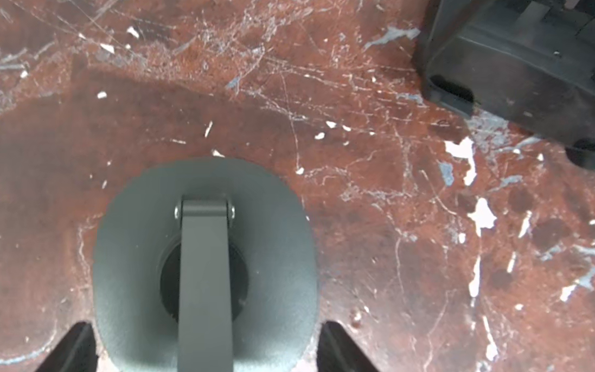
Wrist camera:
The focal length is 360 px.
- Tell me the distance from the viewpoint to the grey stand at pixel <140, 263>.
- 126 mm
- What's the distance to the point at <135, 24> from the camera position?
- 125 mm
- Say the depth of the point at <270, 255>.
- 136 mm
- What's nearer the camera in this picture, the point at <327, 242> or the point at <117, 82>?
- the point at <117, 82>
